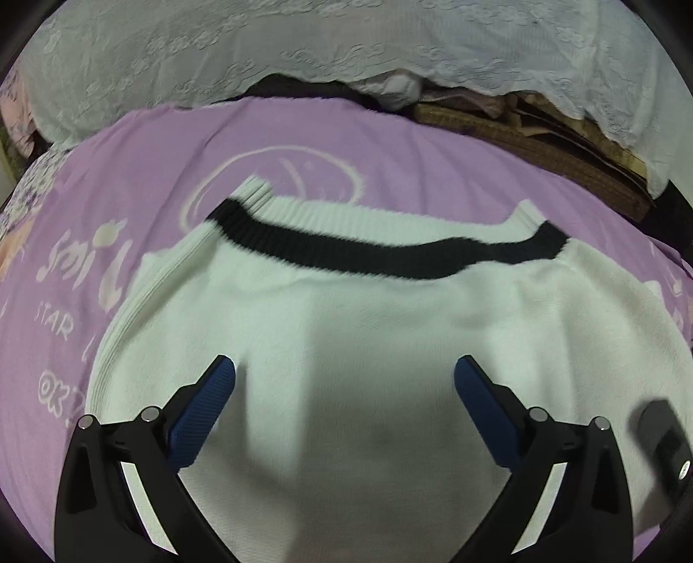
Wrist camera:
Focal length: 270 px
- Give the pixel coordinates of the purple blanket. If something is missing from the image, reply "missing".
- column 130, row 182
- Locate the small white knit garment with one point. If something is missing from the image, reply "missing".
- column 347, row 329
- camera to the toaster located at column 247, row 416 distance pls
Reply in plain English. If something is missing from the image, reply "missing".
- missing
